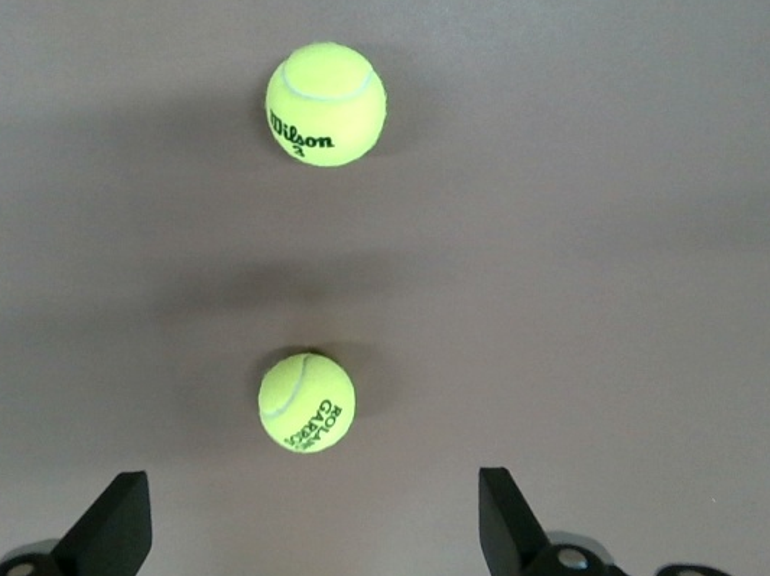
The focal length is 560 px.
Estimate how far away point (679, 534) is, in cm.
48.0
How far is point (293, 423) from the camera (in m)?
0.361
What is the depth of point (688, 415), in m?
0.435
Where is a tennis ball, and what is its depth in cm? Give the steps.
Pixel: (327, 96)
Opposite edges: (325, 42), (325, 166)
Size in the image = 166 − 42 = 124 px
Actual size ≈ 6.6 cm
Distance from the camera = focal length × actual size ÷ size in the image = 560 × 6.6 ÷ 124 = 29.8 cm
